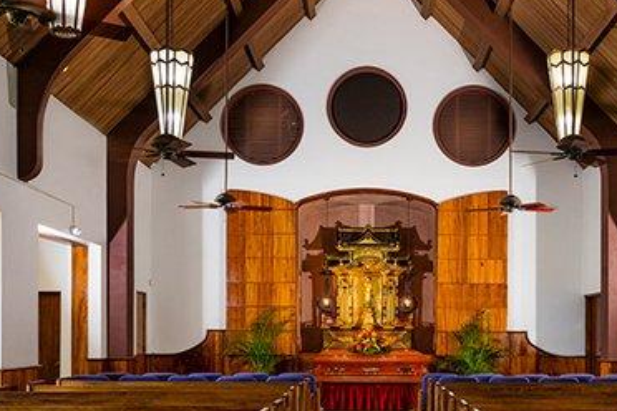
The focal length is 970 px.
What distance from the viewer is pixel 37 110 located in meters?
9.47

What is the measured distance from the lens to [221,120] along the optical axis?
47.6 feet

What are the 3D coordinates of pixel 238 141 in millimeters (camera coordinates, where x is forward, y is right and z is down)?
(14476, -1036, -940)

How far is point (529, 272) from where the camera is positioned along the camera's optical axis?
46.0ft

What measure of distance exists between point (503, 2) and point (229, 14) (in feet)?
10.9

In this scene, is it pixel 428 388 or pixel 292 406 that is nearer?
pixel 292 406

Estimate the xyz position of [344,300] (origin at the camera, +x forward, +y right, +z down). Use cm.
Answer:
(1424, 53, 141)

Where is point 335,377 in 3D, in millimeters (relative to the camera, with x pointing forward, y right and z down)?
(12993, 368, 2319)

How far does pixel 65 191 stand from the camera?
11001 mm

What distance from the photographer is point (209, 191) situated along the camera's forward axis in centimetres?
1449

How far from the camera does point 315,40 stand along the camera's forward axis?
14460mm

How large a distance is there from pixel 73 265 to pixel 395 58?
5524mm

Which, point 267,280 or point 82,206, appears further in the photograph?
point 267,280

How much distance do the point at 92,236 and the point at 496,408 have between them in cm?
750

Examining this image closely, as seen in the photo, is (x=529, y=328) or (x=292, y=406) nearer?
(x=292, y=406)

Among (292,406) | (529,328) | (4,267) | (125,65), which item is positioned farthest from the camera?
(529,328)

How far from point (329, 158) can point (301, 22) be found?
80.6 inches

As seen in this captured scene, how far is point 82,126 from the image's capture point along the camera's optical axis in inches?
459

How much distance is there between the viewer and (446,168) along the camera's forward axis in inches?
560

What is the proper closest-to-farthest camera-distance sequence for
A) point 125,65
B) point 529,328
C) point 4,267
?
point 4,267, point 125,65, point 529,328

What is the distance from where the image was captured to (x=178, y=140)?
8.01 m

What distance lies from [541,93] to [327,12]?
353 centimetres

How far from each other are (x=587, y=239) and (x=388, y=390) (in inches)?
146
